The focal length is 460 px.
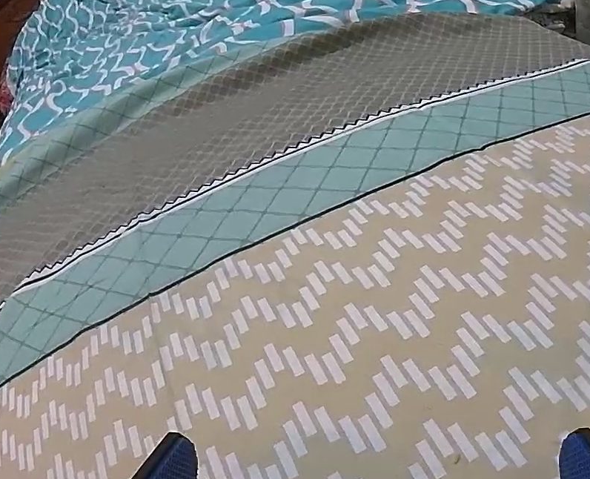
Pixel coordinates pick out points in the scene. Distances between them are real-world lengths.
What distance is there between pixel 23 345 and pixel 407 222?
0.252 meters

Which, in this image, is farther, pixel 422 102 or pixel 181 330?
pixel 422 102

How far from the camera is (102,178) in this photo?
1.338ft

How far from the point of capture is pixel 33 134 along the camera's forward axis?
0.685 metres

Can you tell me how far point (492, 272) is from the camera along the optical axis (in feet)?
0.660

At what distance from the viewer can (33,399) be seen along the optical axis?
0.219 meters

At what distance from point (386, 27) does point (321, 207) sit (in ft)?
1.102

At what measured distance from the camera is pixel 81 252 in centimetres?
31.2

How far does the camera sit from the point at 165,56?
2.647ft

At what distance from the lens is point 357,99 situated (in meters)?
0.381

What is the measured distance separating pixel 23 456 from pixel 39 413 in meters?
0.026

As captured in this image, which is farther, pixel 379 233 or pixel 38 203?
pixel 38 203

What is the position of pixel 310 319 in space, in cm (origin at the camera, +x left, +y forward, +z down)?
(-0.7, 20.9, 3.7)

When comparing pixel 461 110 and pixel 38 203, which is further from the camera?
pixel 38 203

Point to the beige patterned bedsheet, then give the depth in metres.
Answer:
(393,299), 0.205 metres

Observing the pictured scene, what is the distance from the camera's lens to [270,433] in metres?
0.170

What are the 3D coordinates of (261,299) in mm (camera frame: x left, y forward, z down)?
(17, 226, 30)

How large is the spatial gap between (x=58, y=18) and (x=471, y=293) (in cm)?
196.5
